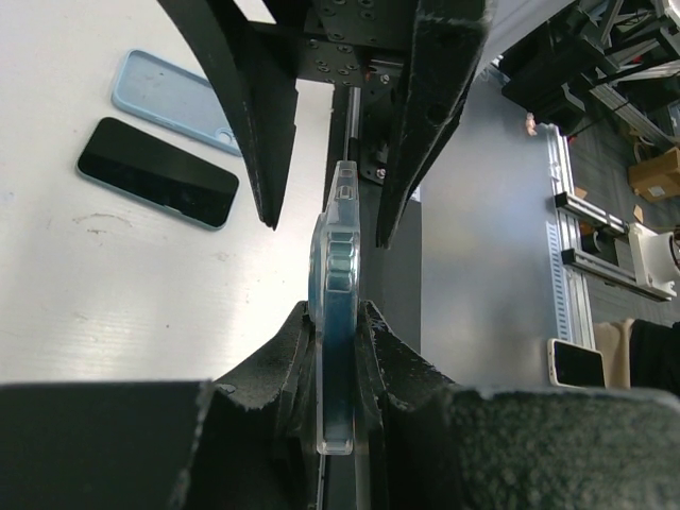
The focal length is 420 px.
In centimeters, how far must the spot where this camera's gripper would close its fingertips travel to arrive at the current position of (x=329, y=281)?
3.9

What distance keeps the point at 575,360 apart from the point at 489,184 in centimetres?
34.9

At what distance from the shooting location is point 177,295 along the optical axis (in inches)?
16.05

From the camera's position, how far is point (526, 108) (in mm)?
877

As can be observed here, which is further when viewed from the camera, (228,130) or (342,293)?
(228,130)

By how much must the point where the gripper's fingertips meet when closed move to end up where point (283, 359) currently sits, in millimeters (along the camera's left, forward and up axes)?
(12, -60, -4)

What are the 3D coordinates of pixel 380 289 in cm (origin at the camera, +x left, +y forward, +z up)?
(-5.3, 54.5, -4.0)

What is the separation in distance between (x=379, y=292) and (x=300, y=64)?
1.231ft

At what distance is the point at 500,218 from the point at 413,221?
0.734ft

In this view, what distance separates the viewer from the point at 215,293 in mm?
428

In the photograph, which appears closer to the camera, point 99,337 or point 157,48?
point 99,337

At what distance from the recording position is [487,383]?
612 mm

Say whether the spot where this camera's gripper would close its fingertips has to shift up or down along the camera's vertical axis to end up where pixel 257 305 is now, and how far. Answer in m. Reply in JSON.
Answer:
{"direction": "down", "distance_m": 0.032}

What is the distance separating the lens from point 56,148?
1.258 ft

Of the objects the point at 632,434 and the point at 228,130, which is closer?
the point at 632,434

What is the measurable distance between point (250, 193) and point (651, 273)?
3.039 feet

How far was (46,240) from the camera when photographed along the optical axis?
36.0 centimetres

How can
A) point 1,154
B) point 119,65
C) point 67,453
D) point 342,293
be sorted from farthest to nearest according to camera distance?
point 119,65 → point 1,154 → point 342,293 → point 67,453

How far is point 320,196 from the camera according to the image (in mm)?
536

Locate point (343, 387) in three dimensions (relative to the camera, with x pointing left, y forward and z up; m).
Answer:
(-0.001, 0.112, -0.034)

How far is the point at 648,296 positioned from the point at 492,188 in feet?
1.788

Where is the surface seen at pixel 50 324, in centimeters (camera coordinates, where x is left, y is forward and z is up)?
(24.3, 34.5, -5.5)

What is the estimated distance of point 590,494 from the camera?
0.029m

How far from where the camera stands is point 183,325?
1.321 ft

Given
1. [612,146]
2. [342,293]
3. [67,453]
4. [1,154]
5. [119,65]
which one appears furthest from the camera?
[612,146]

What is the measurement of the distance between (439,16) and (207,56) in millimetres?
84

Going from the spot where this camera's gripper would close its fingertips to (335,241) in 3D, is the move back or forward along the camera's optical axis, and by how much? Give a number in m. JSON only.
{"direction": "back", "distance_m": 0.036}
